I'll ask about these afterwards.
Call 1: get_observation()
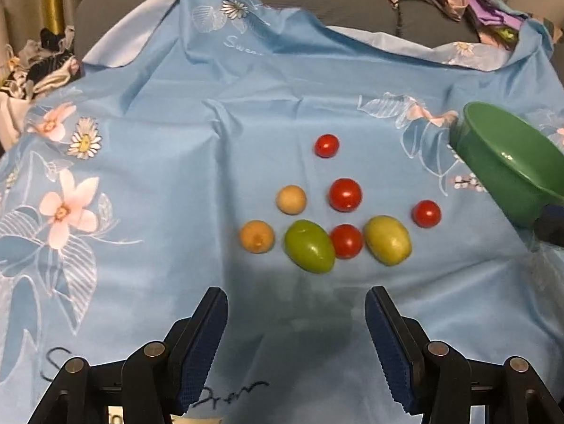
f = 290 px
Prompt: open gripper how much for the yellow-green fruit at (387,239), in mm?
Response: Best guess: 44 millimeters.

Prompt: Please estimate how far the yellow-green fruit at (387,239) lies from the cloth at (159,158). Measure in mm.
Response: ~233 millimeters

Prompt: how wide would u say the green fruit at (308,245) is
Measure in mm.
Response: It measures about 44 millimeters.

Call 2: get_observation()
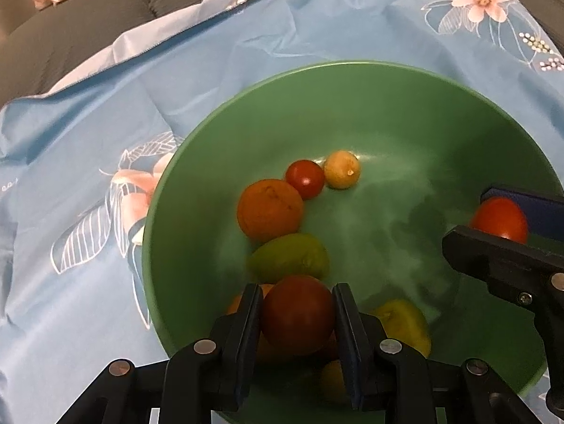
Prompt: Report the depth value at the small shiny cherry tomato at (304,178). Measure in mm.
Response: The small shiny cherry tomato at (304,178) sits about 192 millimeters away.

